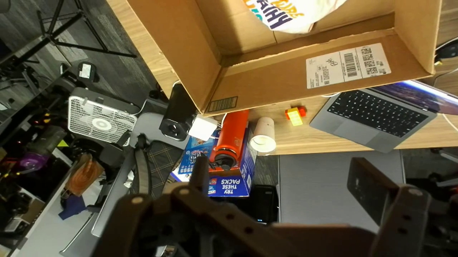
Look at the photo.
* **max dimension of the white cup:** 12.5 cm
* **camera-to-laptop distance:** 83.0 cm
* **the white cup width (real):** 7.1 cm
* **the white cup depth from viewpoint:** 89.5 cm
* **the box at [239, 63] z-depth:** 69.9 cm
